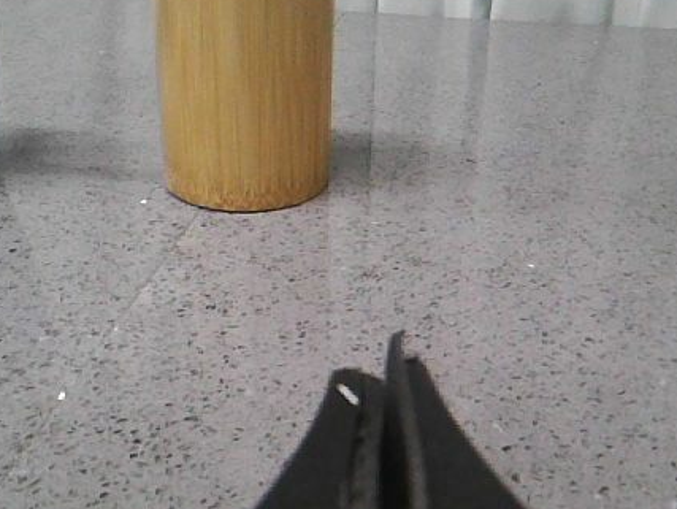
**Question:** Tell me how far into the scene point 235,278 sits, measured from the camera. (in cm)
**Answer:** 31.0 centimetres

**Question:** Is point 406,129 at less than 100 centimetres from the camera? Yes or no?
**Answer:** yes

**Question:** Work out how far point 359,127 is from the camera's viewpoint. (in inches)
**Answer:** 18.3 inches

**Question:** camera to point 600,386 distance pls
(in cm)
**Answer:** 25.4 centimetres

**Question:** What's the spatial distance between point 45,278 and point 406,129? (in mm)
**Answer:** 234 millimetres

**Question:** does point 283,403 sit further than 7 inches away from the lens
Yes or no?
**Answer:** yes

